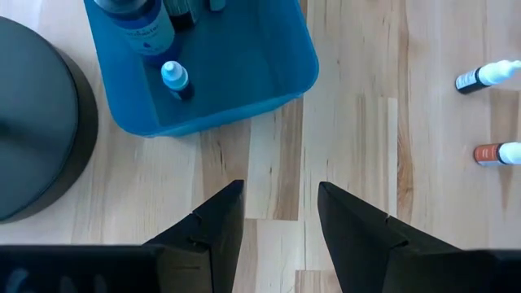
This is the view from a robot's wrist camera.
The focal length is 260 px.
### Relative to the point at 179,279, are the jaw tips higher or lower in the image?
Higher.

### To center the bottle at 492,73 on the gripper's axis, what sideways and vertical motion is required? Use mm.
Right: 179 millimeters, then up: 41 millimeters.

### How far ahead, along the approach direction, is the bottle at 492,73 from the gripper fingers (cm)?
Approximately 12.7 centimeters.

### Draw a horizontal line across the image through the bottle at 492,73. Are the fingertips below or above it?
Below.

